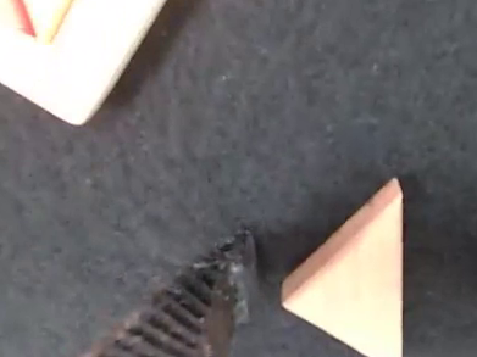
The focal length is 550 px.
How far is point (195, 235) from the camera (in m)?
0.12
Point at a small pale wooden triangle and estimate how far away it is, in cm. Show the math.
Pixel: (343, 290)
Edges: (288, 277), (401, 277)
Size in the image = 401 − 288 = 113 px
Actual size ≈ 2.4 cm
Distance = focal length × actual size / size in the image = 550 × 2.4 / 113 = 11.7 cm
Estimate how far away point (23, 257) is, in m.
0.12
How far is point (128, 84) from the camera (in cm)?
10.3
